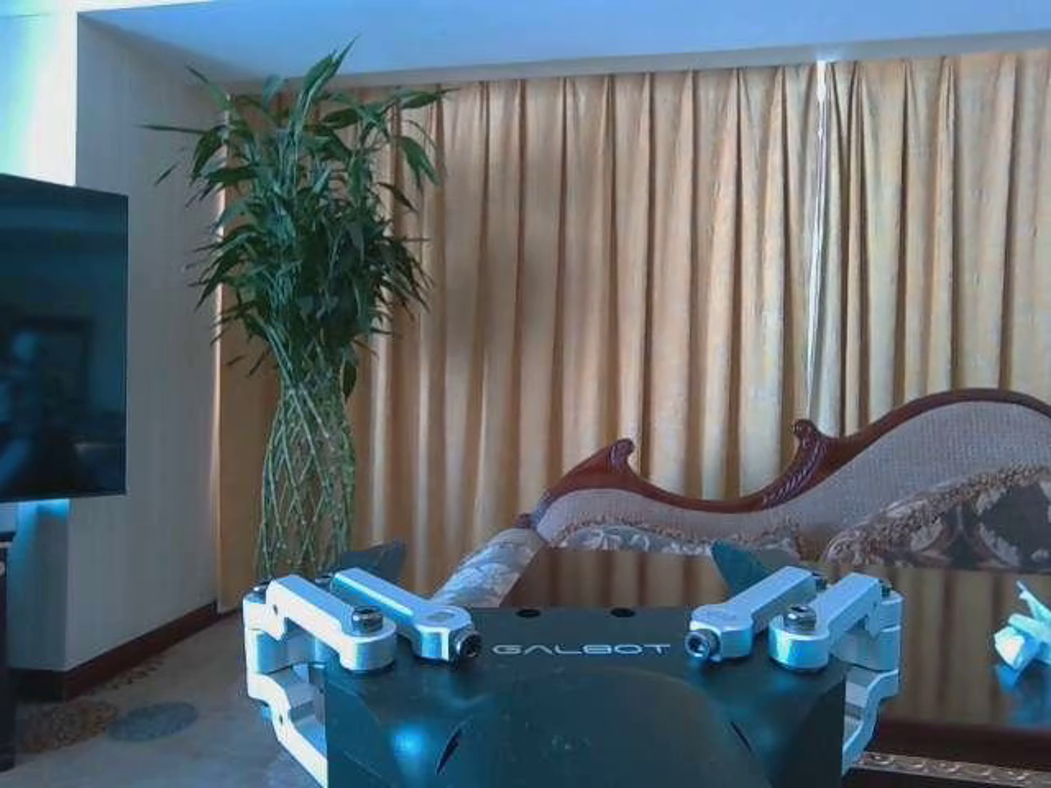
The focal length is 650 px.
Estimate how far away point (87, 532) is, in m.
2.20
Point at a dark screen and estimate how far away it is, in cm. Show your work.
Position in the image: (58, 337)
Edges: (64, 186), (64, 498)
Size in the image = 498 - 186 = 312 px
Physical size ≈ 92.3 cm
Depth = focal length × physical size / size in the image = 650 × 92.3 / 312 = 192.3 cm
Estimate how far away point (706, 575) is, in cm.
81.3
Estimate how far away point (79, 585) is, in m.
2.17
